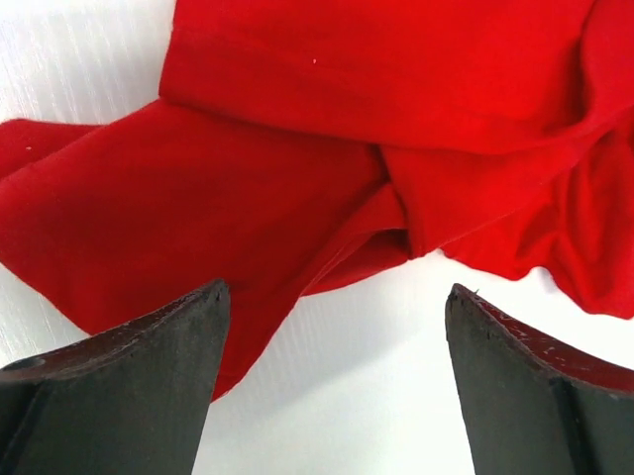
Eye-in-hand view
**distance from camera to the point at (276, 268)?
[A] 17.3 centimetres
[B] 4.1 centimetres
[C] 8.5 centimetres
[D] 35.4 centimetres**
[A] 17.3 centimetres

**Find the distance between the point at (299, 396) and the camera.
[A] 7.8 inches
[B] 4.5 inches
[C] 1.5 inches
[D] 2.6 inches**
[A] 7.8 inches

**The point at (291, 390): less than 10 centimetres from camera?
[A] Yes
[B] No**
[B] No

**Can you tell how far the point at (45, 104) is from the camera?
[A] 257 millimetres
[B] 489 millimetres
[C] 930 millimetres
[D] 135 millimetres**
[D] 135 millimetres

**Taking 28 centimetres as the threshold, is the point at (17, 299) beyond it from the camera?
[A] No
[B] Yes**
[A] No

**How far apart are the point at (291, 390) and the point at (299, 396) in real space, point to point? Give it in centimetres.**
0.6 centimetres

